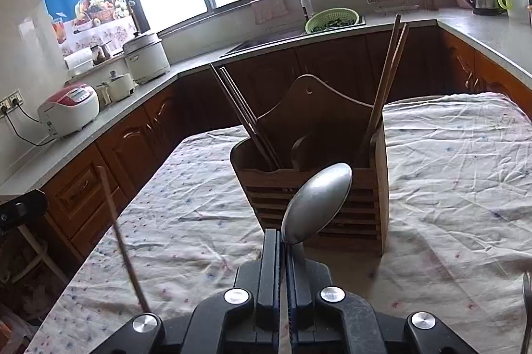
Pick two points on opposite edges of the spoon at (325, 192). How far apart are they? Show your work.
Actual span ~ 3.8 cm
Edge pixels: (284, 242), (348, 165)
Span in the image = sqrt((348 - 284)**2 + (242 - 165)**2) = 100 px
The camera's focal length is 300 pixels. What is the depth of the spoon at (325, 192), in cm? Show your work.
Distance from the camera = focal length * actual span / span in the image = 300 * 3.8 / 100 = 11.4 cm
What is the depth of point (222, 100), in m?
1.621
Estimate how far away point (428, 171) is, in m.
0.383
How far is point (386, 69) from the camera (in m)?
0.250
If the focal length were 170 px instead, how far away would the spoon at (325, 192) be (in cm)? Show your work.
Distance from the camera = focal length * actual span / span in the image = 170 * 3.8 / 100 = 6.5 cm
